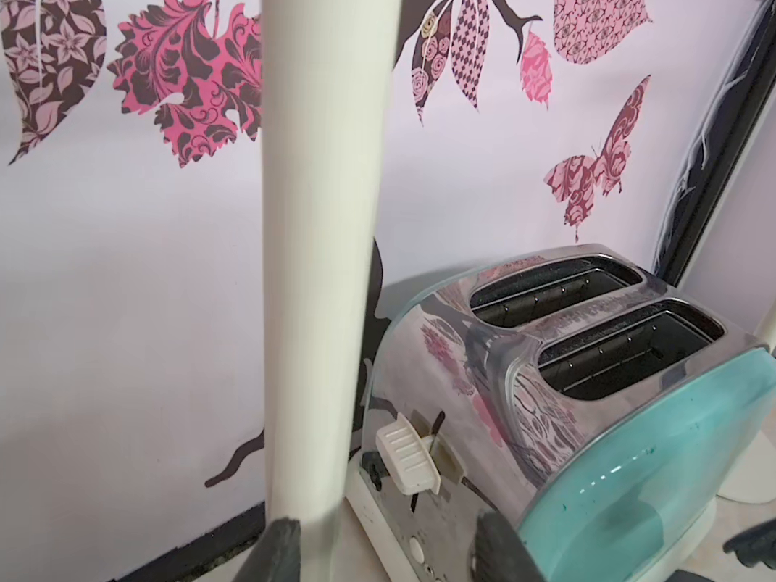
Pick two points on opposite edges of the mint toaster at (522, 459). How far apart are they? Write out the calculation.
Actual span ≈ 28.1 cm
Endpoints: (375, 546), (743, 329)
Span in the image = √((743 − 375)² + (546 − 329)²) = 427 px
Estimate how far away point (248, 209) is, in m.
0.298
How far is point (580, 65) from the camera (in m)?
0.441
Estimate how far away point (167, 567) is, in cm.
34.5
